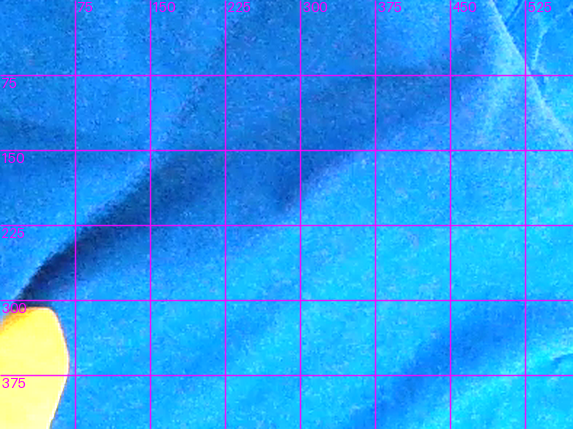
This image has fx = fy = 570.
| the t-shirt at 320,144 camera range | 14.8 cm. |
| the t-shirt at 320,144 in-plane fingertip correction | 0.6 cm left and 0.4 cm up. |
